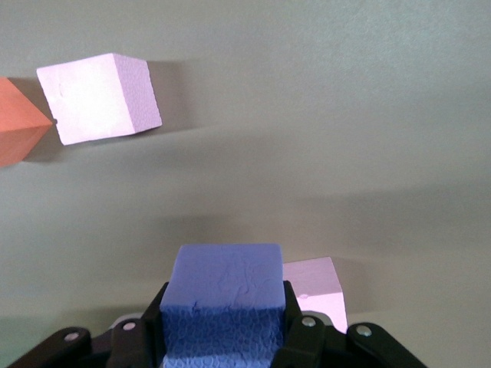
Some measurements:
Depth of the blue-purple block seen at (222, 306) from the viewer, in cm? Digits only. 12.3
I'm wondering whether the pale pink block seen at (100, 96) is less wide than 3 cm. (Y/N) N
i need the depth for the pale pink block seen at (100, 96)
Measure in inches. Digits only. 8.8
